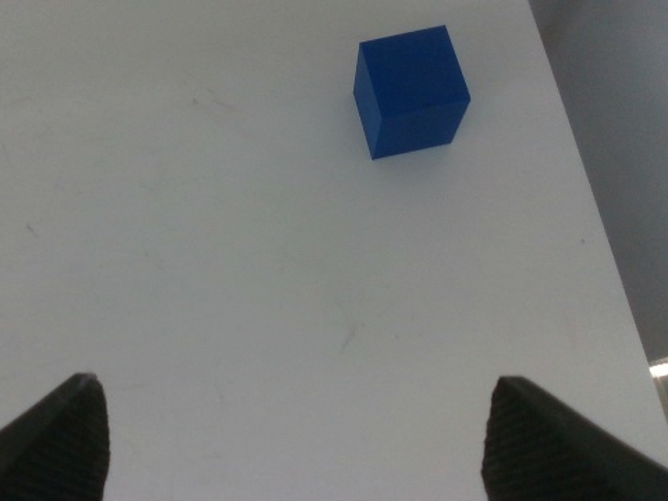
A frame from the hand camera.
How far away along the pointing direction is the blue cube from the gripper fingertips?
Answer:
25.7 cm ahead.
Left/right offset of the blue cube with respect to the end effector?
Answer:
It's 7.4 cm to the right.
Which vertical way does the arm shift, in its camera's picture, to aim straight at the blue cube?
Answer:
That's a move up.
